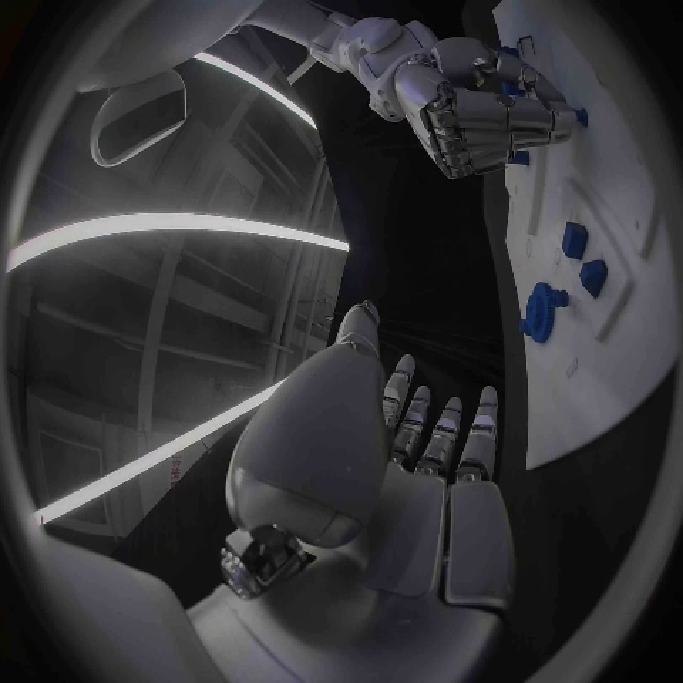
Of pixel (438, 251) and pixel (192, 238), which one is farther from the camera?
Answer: pixel (192, 238)
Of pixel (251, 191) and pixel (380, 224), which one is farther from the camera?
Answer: pixel (251, 191)
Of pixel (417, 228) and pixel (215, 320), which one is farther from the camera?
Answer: pixel (215, 320)
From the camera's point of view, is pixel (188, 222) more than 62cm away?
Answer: Yes.
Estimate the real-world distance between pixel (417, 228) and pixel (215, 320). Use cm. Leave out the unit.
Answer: 217
